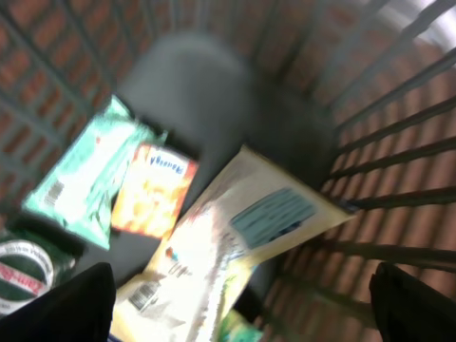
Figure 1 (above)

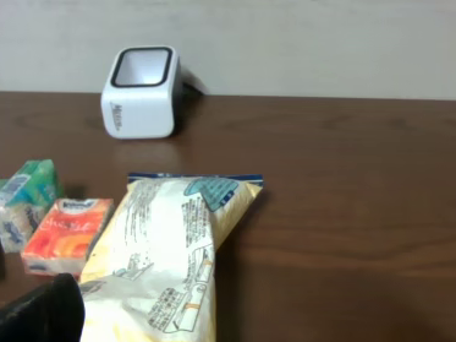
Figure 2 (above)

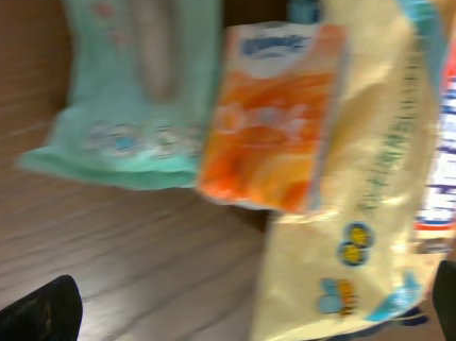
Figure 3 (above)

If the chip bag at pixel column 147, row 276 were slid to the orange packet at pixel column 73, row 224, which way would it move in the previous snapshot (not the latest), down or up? Up.
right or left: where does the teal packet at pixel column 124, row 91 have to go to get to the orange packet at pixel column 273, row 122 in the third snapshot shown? Right.
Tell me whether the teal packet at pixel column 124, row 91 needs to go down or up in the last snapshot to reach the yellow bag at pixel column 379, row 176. Down.
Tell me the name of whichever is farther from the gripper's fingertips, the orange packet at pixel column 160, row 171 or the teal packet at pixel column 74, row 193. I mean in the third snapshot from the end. The teal packet.
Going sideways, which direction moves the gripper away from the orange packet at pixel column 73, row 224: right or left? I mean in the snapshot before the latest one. Right.
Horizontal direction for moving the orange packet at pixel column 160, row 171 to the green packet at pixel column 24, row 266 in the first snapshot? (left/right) Left.
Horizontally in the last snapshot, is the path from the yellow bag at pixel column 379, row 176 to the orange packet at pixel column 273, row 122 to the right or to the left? Left.
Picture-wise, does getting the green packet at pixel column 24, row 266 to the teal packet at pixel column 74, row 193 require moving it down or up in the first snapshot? Up.
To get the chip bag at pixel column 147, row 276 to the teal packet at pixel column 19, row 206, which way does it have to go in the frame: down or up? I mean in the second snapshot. Up.
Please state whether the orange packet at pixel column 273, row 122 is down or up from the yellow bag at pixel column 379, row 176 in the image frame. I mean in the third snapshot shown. Up.
